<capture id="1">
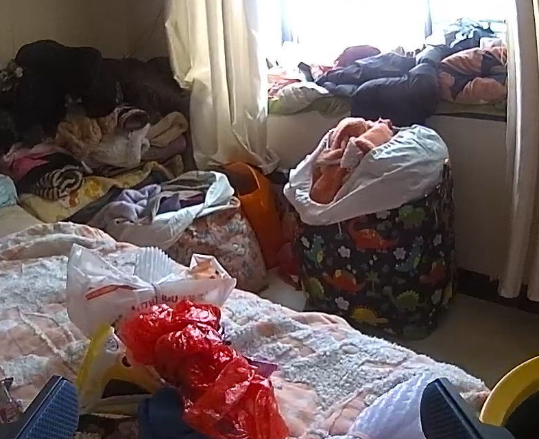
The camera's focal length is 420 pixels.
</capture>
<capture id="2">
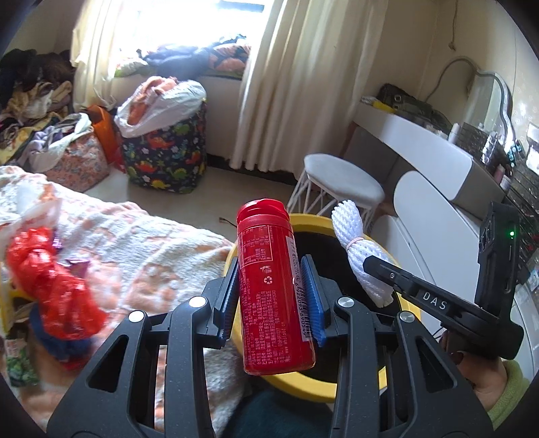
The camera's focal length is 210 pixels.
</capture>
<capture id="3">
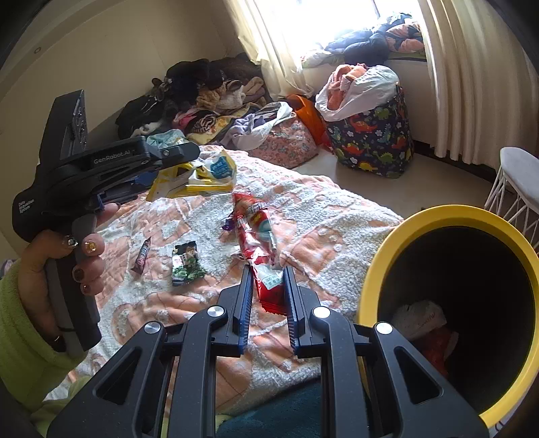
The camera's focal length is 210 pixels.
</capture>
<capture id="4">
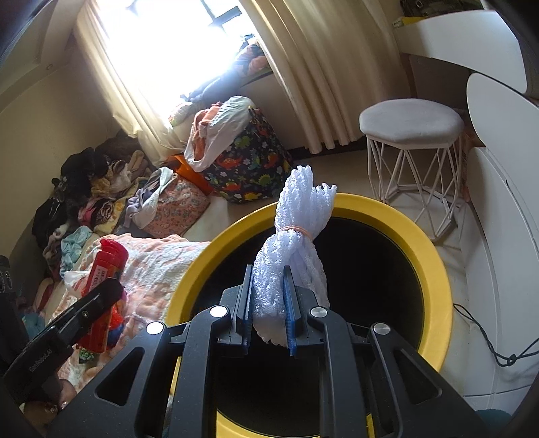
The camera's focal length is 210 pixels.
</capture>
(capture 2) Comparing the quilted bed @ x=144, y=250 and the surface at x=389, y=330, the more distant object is the quilted bed @ x=144, y=250.
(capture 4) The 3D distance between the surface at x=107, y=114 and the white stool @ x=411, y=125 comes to 2.50 m.
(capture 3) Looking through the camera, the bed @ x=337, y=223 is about 0.26 m away.
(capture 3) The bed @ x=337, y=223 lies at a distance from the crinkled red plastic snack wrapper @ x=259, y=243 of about 0.16 m.
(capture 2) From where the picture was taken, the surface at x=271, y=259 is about 0.10 m away.
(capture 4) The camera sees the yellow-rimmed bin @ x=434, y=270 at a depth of 0.11 m.
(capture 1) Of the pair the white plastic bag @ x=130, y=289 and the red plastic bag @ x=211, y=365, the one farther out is the white plastic bag.
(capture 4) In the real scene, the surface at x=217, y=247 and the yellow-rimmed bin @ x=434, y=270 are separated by 0.24 m, point to point.
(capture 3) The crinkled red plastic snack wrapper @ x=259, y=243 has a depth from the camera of 0.13 m.
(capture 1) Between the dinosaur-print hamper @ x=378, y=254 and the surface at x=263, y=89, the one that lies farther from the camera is the surface at x=263, y=89.
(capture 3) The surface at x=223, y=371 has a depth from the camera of 0.18 m.
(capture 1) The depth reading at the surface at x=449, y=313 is 1.31 m.
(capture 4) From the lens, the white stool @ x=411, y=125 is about 0.40 m away.
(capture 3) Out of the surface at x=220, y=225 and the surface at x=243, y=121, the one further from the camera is the surface at x=243, y=121.
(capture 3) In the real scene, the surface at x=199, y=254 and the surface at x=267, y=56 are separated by 1.76 m, point to point.
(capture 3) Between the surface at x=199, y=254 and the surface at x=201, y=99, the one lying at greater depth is the surface at x=201, y=99.
